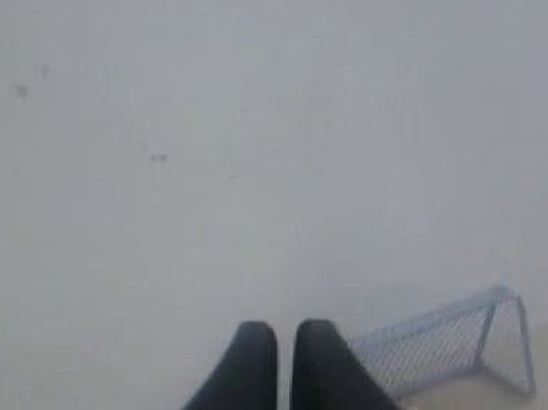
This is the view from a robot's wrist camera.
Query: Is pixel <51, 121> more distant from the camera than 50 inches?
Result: No
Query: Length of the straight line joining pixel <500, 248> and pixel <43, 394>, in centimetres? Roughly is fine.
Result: Best guess: 52 centimetres.
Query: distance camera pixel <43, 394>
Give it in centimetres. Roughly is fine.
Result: The camera is 73 centimetres from pixel <43, 394>.
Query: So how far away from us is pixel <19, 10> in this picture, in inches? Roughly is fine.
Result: About 25 inches from the camera.
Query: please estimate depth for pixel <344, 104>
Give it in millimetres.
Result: It's about 733 millimetres away.
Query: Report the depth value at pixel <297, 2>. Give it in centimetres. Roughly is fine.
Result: Pixel <297, 2> sits about 70 centimetres away.
